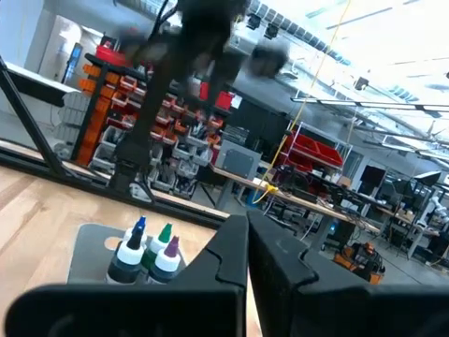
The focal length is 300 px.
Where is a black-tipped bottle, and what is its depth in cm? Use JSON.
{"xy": [124, 266], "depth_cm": 33.5}
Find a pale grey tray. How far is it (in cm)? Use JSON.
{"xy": [91, 257], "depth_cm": 41.6}
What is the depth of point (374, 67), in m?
4.868
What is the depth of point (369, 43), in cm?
443.2
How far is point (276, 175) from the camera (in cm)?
306.6
